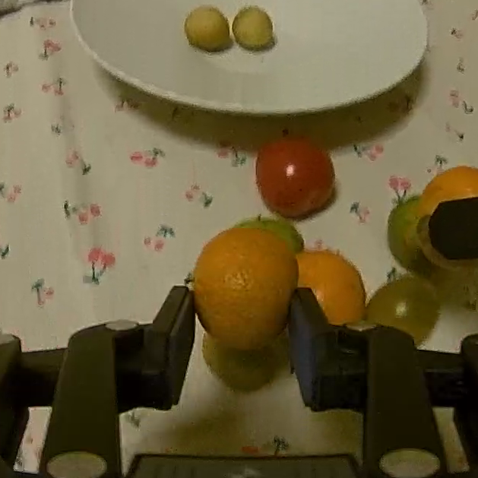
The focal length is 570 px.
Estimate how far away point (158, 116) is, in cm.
30.5
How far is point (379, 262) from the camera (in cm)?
25.2
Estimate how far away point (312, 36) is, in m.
0.357
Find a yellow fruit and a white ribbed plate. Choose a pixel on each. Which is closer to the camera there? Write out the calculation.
Yellow fruit: pixel (243, 286), depth: about 14.3 cm
White ribbed plate: pixel (349, 21), depth: about 35.4 cm
Compare the depths: 14.3 < 35.4
Closer to the camera: yellow fruit
